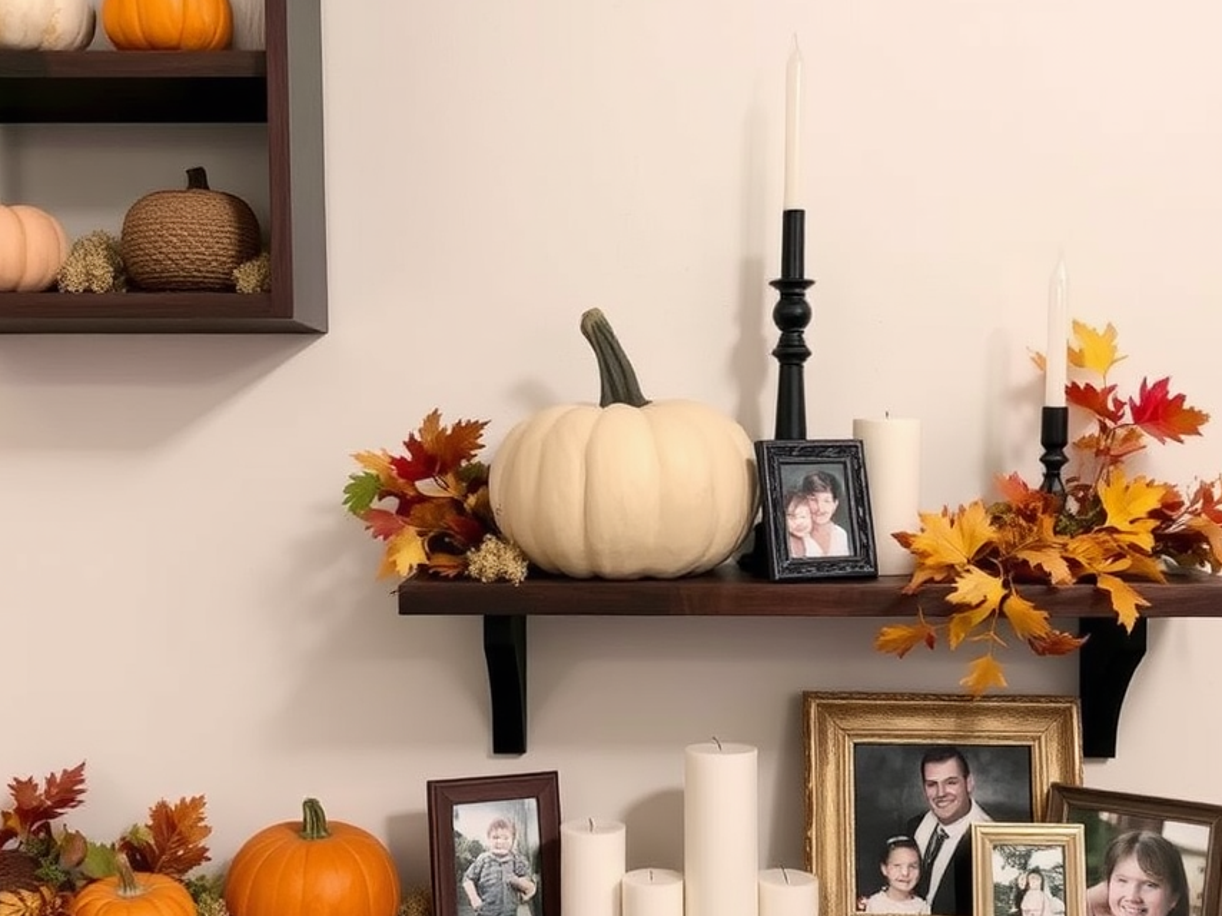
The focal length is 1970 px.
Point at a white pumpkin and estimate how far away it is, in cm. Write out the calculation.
Position in the image: (624, 481)
Opposite edges: (490, 473), (756, 488)
Apparent size = √((756 - 490)² + (488 - 473)²) = 266 px
Physical size ≈ 23.9 cm
Distance from the camera = focal length × physical size / apparent size = 1970 × 23.9 / 266 = 177.0 cm
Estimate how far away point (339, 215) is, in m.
1.979
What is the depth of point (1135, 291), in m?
1.961
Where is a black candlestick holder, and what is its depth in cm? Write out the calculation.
Position in the image: (790, 364)
Opposite edges: (764, 576), (799, 211)
Apparent size = √((799 - 764)² + (576 - 211)²) = 367 px
Physical size ≈ 35.1 cm
Distance from the camera = focal length × physical size / apparent size = 1970 × 35.1 / 367 = 188.4 cm
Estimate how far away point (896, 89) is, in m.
1.956
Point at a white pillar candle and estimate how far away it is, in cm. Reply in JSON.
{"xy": [721, 858], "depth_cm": 186.0}
